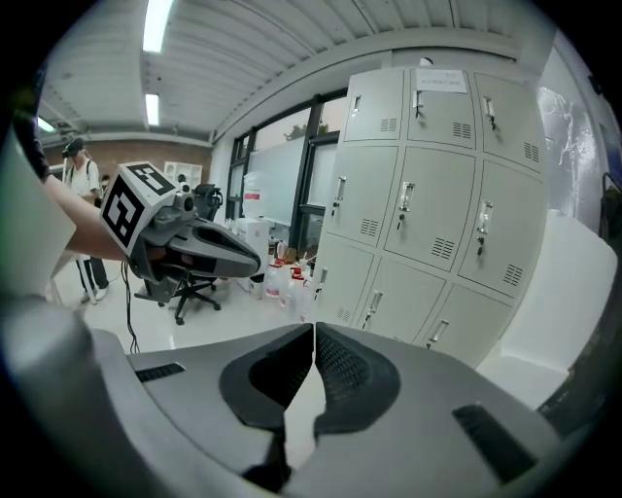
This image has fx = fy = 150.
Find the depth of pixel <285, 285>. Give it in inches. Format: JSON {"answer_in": 53.2}
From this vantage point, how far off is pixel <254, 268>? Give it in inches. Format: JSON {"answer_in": 6.6}
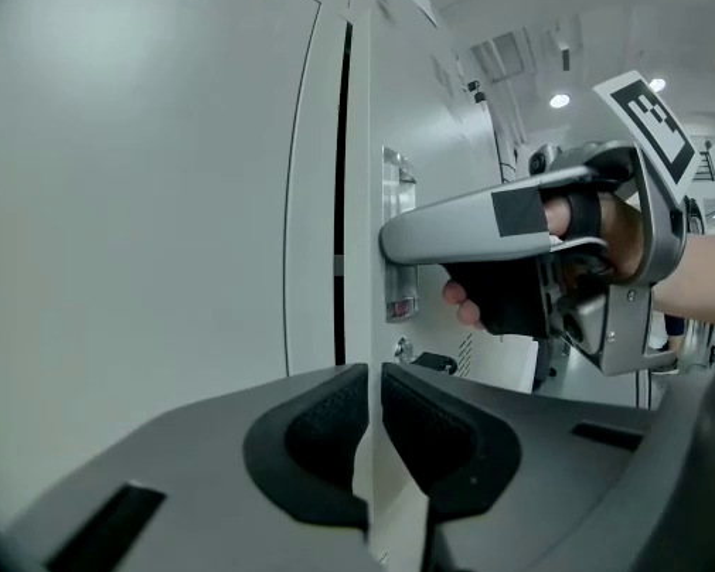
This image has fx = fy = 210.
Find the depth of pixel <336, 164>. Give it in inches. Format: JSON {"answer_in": 5.0}
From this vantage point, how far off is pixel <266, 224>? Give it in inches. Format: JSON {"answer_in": 3.8}
